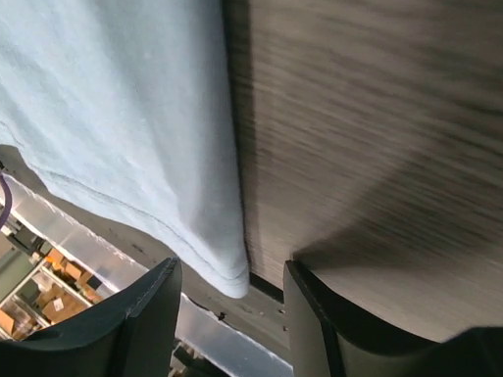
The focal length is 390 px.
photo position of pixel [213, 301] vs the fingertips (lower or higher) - lower
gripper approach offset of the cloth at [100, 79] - 0.020 m
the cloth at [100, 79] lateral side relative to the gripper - left
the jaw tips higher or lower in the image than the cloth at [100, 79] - lower
